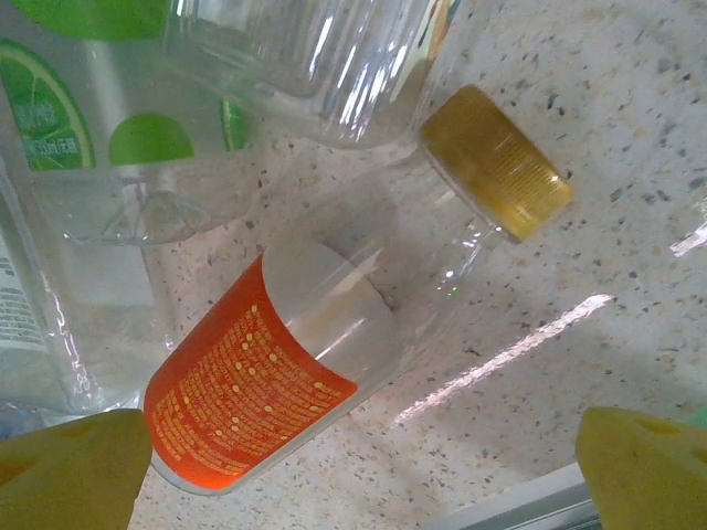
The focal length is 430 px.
If this image were a map with north pointing up, which of the orange-red label at (239,389) or the gold cap at (477,144) would lie further north?
(1) the gold cap (2) the orange-red label
Answer: 1
In Hebrew reading order, which of the gold cap at (477,144) or the orange-red label at (239,389) would be read first?
(1) the gold cap (2) the orange-red label
Answer: 1
If air were blown at the gold cap at (477,144) from the outside inward toward the photo's middle, which way would the gold cap at (477,144) be pushed, right or left?
(1) left (2) right
Answer: 1
Pushing it away from the image centre, which direction does the orange-red label at (239,389) go: right or left?
(1) right (2) left
Answer: 2
